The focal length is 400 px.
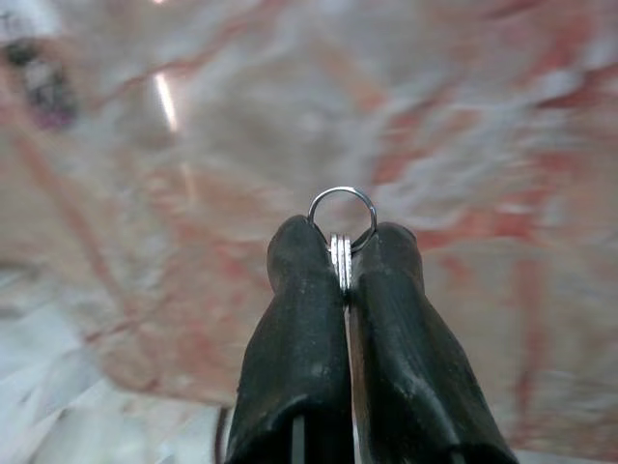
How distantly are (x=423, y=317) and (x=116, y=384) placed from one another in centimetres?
85.0

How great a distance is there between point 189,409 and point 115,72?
818 millimetres

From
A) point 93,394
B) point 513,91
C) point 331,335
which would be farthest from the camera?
point 93,394

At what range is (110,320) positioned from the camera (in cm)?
63.8

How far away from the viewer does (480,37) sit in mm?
309

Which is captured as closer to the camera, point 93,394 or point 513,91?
point 513,91

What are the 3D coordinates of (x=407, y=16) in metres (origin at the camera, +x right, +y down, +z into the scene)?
(0.071, -0.169, 0.312)

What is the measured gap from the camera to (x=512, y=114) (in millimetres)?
333

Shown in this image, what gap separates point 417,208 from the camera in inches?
15.74

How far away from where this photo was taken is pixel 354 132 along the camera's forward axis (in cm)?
37.3

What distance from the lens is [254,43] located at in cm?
34.9

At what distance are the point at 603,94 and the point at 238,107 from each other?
31.2 centimetres

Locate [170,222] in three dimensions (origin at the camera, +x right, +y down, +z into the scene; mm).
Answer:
(-184, -8, 489)

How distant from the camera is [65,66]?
40.5 cm

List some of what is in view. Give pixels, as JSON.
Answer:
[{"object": "silver key ring", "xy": [342, 208]}]

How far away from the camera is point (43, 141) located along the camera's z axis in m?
0.466

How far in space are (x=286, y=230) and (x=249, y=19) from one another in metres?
0.309

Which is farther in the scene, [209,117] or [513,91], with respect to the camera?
[209,117]
